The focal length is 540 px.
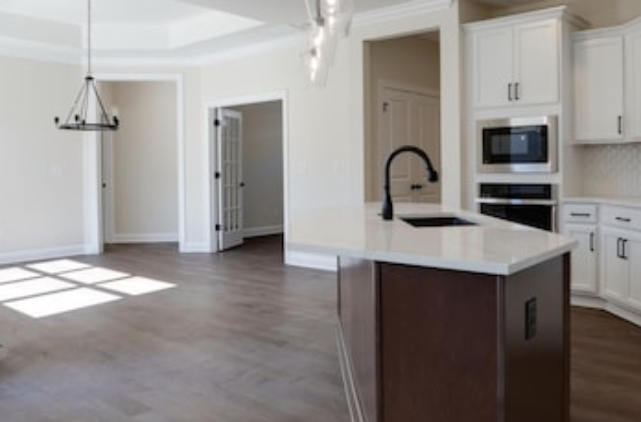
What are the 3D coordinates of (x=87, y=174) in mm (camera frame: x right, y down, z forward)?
(-3055, -517, 7699)

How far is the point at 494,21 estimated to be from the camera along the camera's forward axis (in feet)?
15.0

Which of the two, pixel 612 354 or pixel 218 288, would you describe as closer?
pixel 612 354

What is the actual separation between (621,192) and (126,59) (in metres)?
6.44

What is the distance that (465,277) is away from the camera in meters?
1.62

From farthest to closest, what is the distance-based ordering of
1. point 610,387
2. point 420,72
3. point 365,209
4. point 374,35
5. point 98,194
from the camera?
point 98,194
point 420,72
point 374,35
point 365,209
point 610,387

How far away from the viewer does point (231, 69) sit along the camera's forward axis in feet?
24.0

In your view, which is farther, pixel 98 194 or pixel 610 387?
pixel 98 194

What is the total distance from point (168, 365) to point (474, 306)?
2.37 m

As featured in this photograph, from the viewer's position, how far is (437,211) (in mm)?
3220

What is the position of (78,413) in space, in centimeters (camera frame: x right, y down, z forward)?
(-115, 97, 286)

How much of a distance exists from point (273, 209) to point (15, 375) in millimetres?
6488

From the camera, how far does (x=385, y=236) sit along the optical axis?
209 cm

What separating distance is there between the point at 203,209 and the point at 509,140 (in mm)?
4608

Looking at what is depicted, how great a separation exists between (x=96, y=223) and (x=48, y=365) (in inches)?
175

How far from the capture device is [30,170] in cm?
729

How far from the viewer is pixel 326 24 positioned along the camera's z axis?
2793 millimetres

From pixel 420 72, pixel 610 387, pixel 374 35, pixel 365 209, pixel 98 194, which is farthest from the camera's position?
pixel 98 194

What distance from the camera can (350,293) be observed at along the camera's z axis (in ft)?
9.44

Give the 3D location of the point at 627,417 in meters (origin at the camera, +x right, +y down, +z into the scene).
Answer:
(1.44, 0.97, 2.42)

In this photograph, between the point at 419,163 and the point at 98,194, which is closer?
the point at 419,163

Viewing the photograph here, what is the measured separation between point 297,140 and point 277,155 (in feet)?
11.0

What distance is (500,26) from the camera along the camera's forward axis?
4.56 meters
